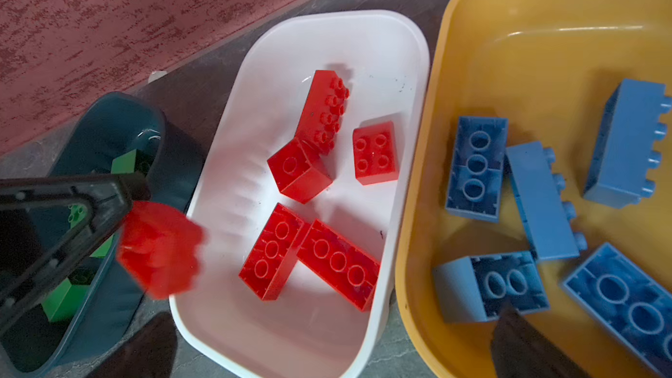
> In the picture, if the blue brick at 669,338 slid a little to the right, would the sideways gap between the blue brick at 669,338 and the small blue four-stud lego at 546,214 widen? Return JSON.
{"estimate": "yes"}
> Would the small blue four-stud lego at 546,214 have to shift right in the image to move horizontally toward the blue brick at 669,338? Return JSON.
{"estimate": "yes"}
